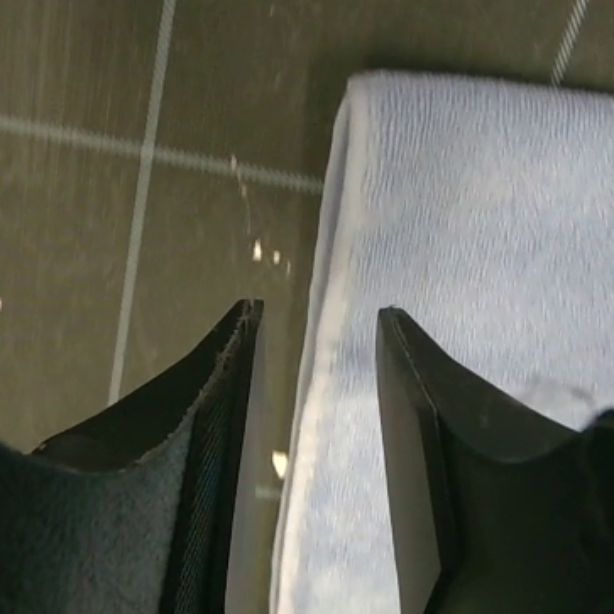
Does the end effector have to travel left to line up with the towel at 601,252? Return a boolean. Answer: False
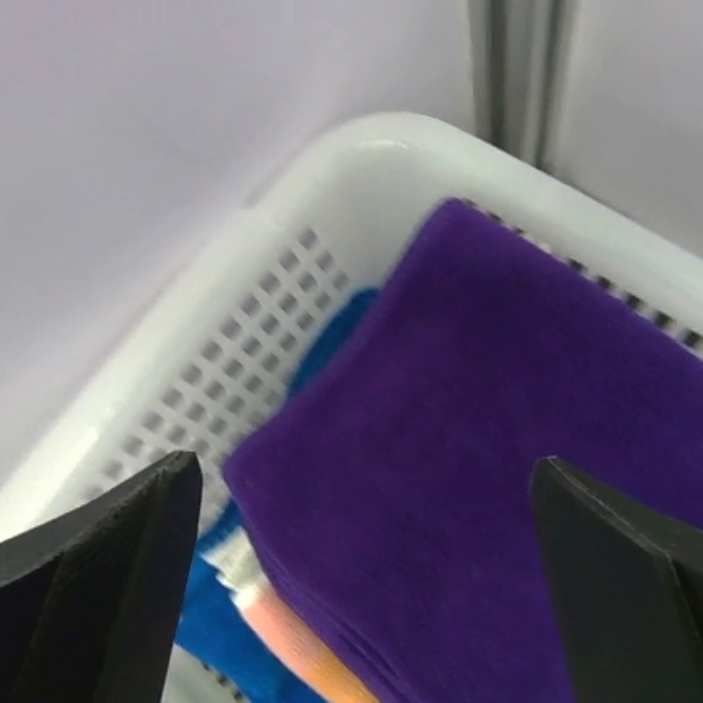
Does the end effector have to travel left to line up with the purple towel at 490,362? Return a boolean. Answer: False
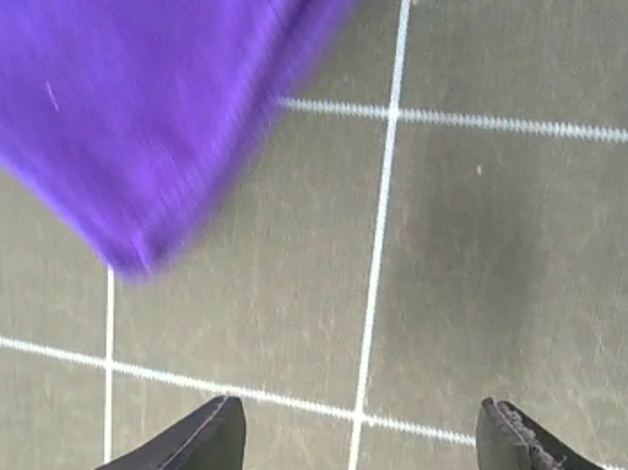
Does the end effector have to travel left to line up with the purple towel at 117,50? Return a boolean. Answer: True
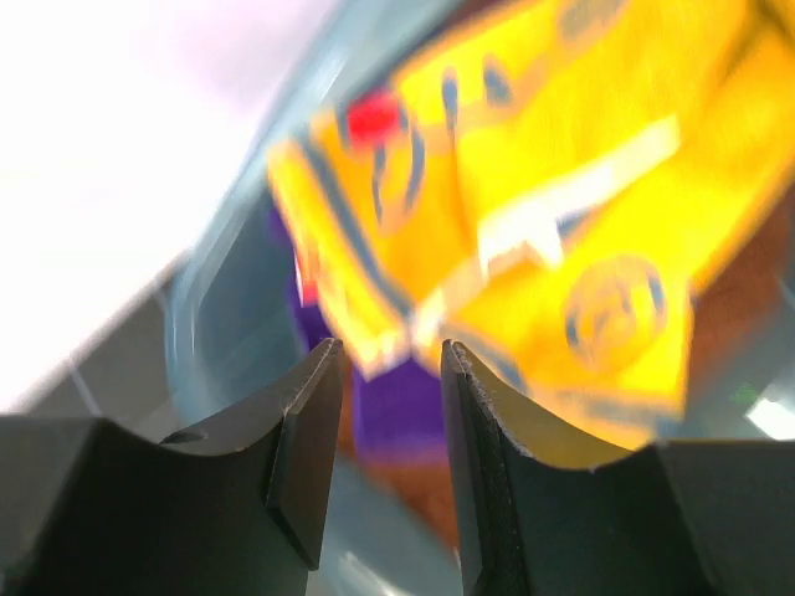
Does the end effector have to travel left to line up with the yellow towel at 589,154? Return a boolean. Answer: False
